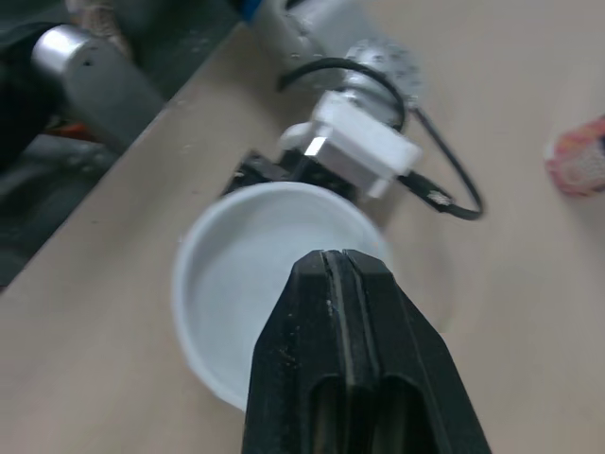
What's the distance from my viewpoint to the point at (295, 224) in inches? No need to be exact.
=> The point at (295, 224) has a depth from the camera of 4 inches.
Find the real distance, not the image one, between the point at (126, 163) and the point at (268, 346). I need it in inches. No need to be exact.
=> Measured in 3D, the distance from the point at (126, 163) to the point at (268, 346) is 9 inches.
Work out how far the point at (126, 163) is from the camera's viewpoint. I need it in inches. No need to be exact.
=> Relative to the camera, the point at (126, 163) sits at a depth of 10 inches.
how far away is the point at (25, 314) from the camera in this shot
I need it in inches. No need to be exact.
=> Seen from the camera, the point at (25, 314) lies at a depth of 8 inches.
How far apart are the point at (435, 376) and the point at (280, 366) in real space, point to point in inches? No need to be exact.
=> The straight-line distance between the point at (435, 376) and the point at (280, 366) is 1 inch.
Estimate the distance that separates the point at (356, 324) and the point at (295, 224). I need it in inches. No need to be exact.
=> Taking depth into account, the point at (356, 324) and the point at (295, 224) are 2 inches apart.
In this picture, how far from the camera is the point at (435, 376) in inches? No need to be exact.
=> The range from the camera to the point at (435, 376) is 2 inches.
